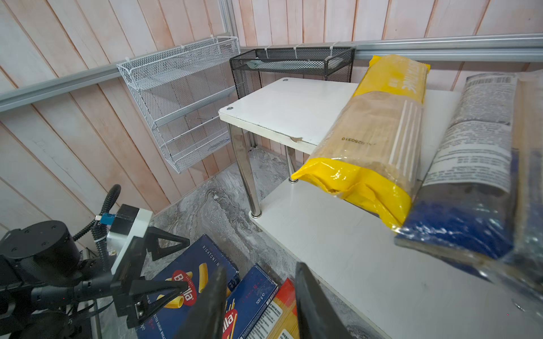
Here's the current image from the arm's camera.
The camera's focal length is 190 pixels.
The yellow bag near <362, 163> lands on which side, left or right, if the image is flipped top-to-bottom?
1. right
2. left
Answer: 1.
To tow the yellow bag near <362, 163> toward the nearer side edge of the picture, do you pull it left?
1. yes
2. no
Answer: 2.
